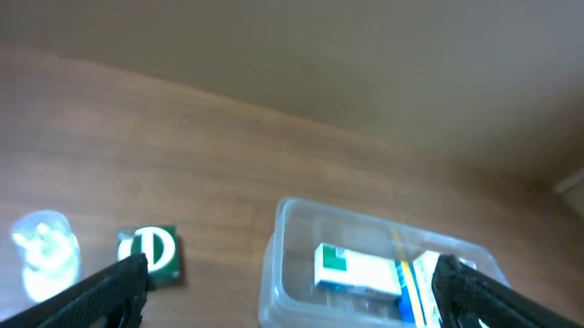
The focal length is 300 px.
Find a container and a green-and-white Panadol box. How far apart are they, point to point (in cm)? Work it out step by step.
Container: at (298, 304), depth ≈ 27.0 cm
Green-and-white Panadol box: at (353, 272), depth ≈ 39.0 cm
Gap in the image plane ≈ 7.6 cm
Depth gap = 39.0 - 27.0 = 12.0 cm
Distance = sqrt(gap in the image plane^2 + depth gap^2) = sqrt(7.6^2 + 12.0^2) = 14.2 cm
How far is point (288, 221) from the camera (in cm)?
36.4
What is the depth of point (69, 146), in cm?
41.8
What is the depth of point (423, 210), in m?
0.583
